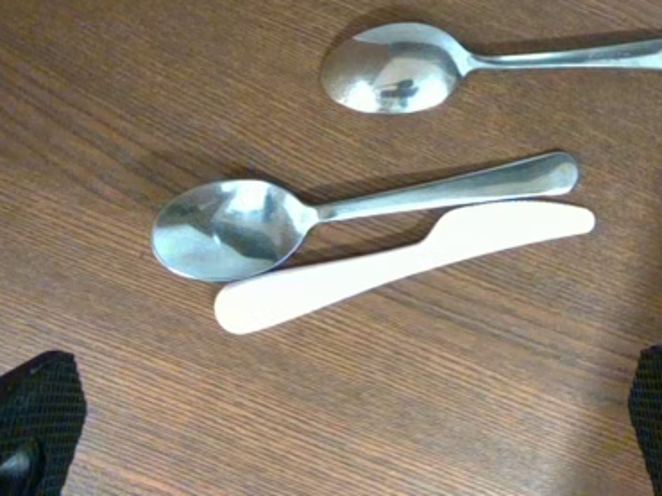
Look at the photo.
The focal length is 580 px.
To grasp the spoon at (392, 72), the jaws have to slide right.
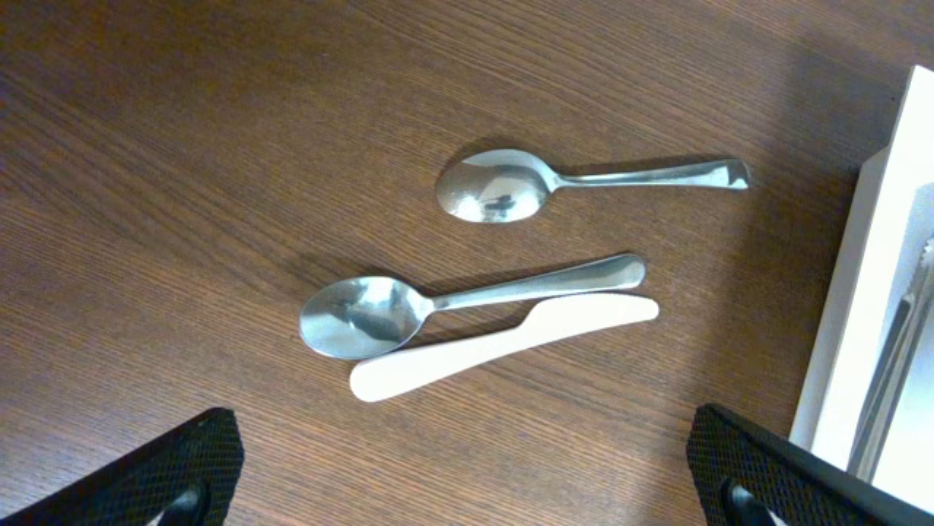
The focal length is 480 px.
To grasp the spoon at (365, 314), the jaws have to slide left.
